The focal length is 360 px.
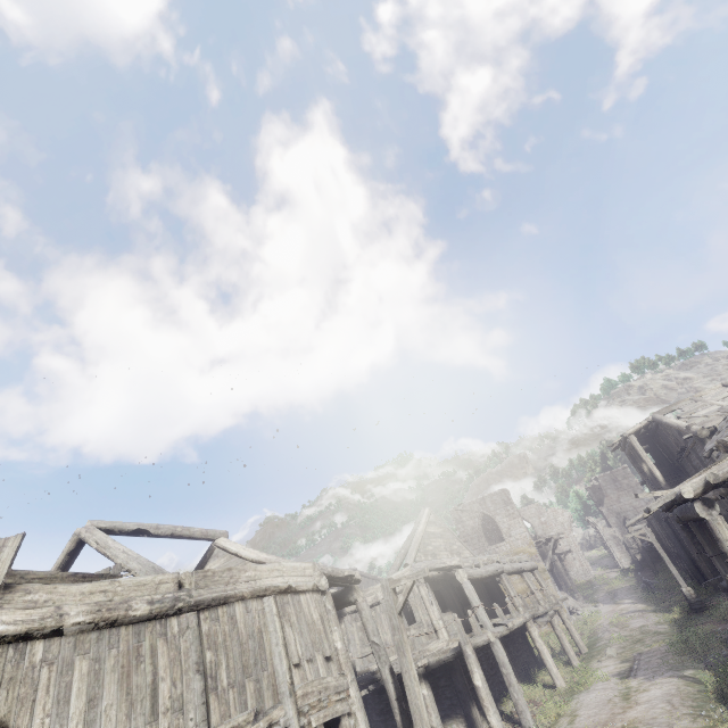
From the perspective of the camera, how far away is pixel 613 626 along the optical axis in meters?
24.1

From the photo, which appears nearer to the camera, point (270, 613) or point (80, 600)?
point (80, 600)

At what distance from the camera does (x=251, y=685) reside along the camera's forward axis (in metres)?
8.17

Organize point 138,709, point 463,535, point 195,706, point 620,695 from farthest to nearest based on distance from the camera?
point 463,535 → point 620,695 → point 195,706 → point 138,709

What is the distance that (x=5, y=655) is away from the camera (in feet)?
18.3

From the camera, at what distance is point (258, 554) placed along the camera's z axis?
1307 centimetres

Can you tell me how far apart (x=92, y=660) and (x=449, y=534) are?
64.0 ft

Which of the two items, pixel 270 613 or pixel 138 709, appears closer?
pixel 138 709

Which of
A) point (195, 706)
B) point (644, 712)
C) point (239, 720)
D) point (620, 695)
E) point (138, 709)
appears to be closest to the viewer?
point (138, 709)

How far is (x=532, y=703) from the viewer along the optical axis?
14.9 m

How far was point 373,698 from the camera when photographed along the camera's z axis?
1590 cm

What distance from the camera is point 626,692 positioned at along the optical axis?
12.3 meters

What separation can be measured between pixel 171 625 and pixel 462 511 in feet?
108

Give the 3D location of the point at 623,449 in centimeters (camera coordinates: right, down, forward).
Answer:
(2158, 713, 3022)

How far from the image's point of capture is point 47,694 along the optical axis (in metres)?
5.69

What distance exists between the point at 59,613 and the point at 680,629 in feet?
85.6

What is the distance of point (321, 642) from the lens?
1021 centimetres

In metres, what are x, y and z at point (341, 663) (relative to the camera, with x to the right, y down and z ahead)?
(-0.63, 8.57, 10.41)

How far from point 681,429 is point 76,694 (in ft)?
95.2

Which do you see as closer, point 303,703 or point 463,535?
point 303,703

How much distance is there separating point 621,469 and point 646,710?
49.9 meters

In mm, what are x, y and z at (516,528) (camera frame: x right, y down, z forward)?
(13975, 15014, 33250)

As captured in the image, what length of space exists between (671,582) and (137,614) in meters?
40.6
